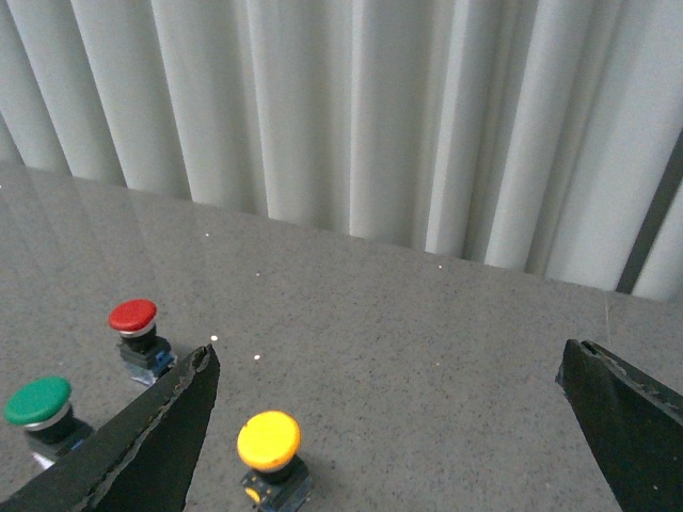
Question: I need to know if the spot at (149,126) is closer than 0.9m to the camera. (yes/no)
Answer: Yes.

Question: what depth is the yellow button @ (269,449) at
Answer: Along the camera's viewing axis, the yellow button @ (269,449) is 0.256m out.

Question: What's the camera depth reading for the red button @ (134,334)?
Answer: As far as I can tell, the red button @ (134,334) is 0.356m from the camera.

